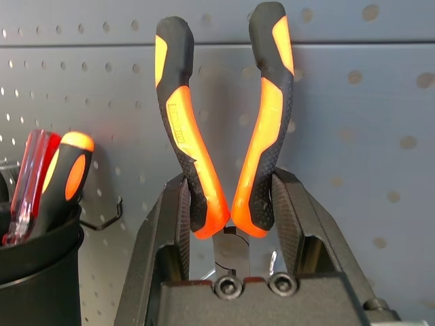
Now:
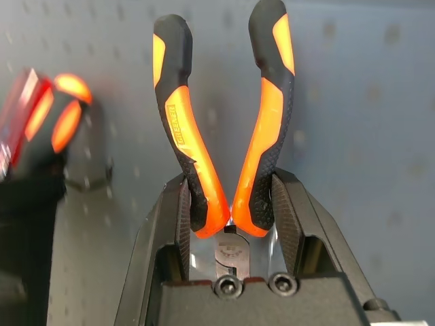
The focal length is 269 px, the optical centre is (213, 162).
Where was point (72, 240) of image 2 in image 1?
[97, 268]
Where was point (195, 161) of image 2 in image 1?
moved
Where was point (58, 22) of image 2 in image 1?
[56, 79]
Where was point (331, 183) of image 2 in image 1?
hidden
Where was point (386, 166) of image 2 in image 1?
[365, 191]
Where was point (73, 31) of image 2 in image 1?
[70, 86]
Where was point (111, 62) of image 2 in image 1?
[107, 111]
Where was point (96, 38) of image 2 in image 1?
[90, 91]
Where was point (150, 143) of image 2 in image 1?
[152, 181]
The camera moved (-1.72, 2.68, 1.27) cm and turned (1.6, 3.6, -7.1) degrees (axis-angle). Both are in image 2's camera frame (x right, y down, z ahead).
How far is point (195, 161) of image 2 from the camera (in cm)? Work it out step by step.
Match in image 1: it moved, so can't triangulate
Depth ≈ 10.4 cm
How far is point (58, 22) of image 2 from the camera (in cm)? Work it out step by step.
Match in image 1: (56, 79)
Lens distortion: small
Without the rotation = (56, 79) rotated by (-1.6, -3.6, 7.1) degrees = (46, 64)
Shift in y = 64 − 22 = 42 px
Pixels from centre = 64 − 162 = -98 px
Depth = (focal length × move down − pixels from centre × move ahead) / shift = (269 × 2.68 − (-98) × 1.27) / 42 = (720.92 − (-124.46)) / 42 = 845.38 / 42 = 20.1 cm
